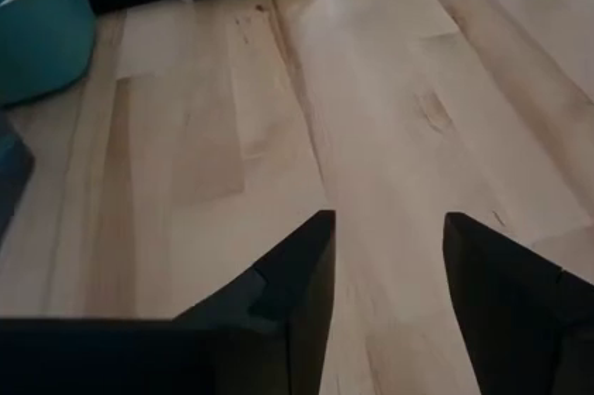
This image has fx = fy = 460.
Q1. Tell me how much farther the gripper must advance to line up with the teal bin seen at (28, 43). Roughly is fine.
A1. Close to 0.24 metres.

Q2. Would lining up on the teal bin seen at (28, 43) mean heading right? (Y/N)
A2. N

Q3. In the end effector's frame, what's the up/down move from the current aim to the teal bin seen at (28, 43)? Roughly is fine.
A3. Just 0.02 metres up.

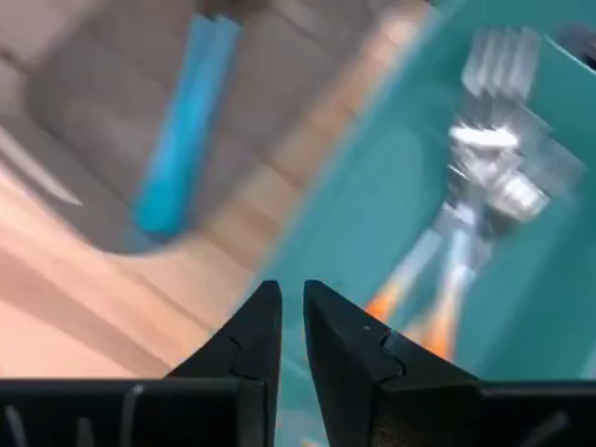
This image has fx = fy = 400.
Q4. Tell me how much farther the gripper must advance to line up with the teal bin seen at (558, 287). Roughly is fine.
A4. Close to 0.08 metres.

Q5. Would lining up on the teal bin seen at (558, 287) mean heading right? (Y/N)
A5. Y

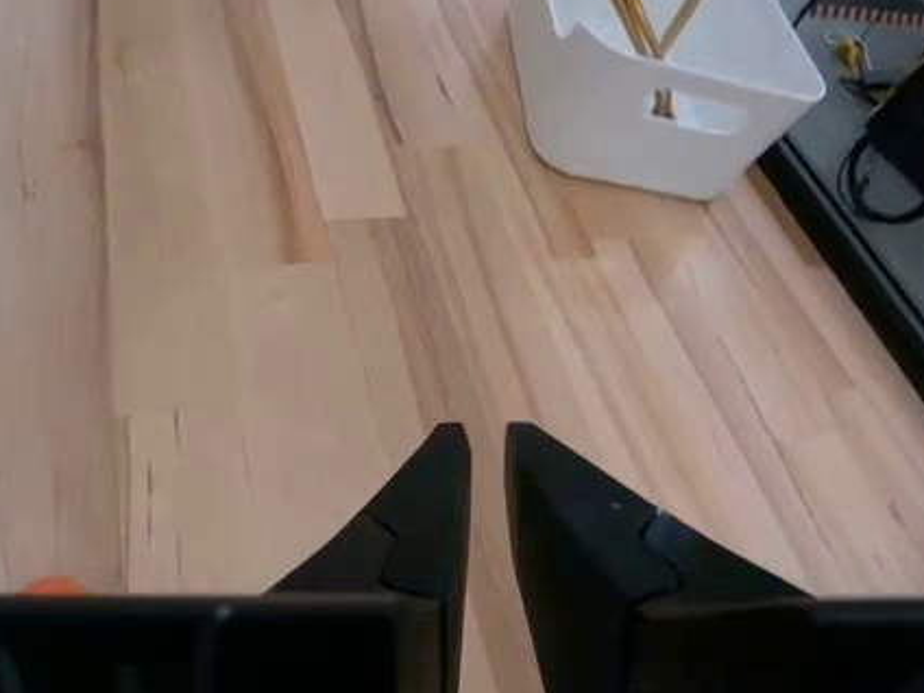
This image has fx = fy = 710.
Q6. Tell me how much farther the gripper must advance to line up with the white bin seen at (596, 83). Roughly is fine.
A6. Close to 0.27 metres.

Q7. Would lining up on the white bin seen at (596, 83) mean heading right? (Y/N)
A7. Y

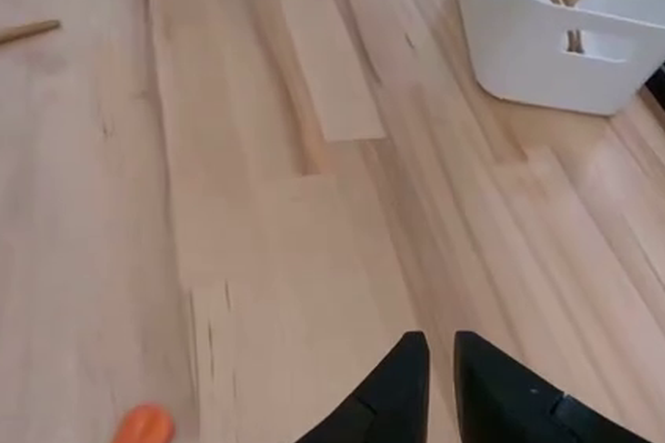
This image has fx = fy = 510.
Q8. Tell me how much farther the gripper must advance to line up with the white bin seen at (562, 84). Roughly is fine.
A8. Close to 0.29 metres.

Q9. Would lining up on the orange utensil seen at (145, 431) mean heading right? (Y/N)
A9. N

